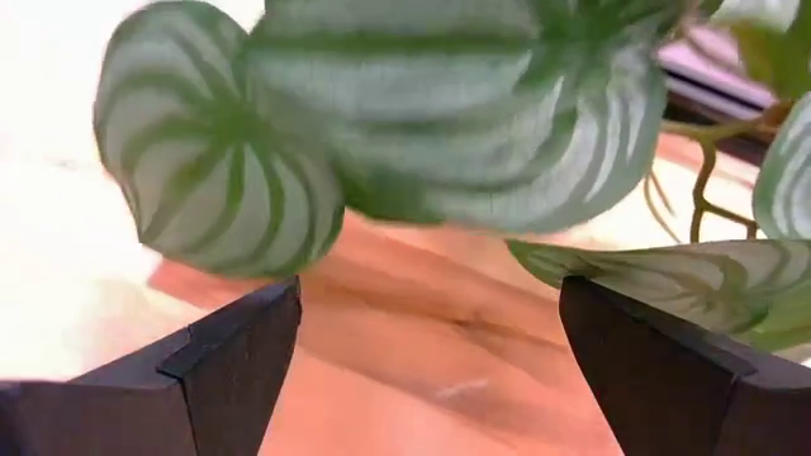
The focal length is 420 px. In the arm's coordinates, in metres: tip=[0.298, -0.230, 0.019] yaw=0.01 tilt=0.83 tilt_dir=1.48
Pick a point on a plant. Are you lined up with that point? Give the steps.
Plant: at (460, 113)
Going straight down, the gripper lands at: (443, 297)
Offset right in the picture ≈ -0.006 m, ignoring height (the point only appears right of the landing spot because of the viewpoint)
Offset up in the picture ≈ 0.016 m
Picture right, in the arm's axes = (cos(yaw), sin(yaw)) = (cos(0.01), sin(0.01)) = (1.000, 0.010)
Picture up, in the arm's axes = (-sin(yaw), cos(yaw)) = (-0.010, 1.000)
Move = offset right * picture right + offset up * picture up = -0.006 * (1.000, 0.010) + 0.016 * (-0.010, 1.000) = (-0.006, 0.016) m
Goal = tip + move = (0.298, -0.230) + (-0.006, 0.016) = (0.292, -0.214) m
Length of the move = sqrt((-0.006)^2 + 0.016^2) = 0.017 m
Lined up (within 0.02 m)? 0.017 < 0.02, so yes
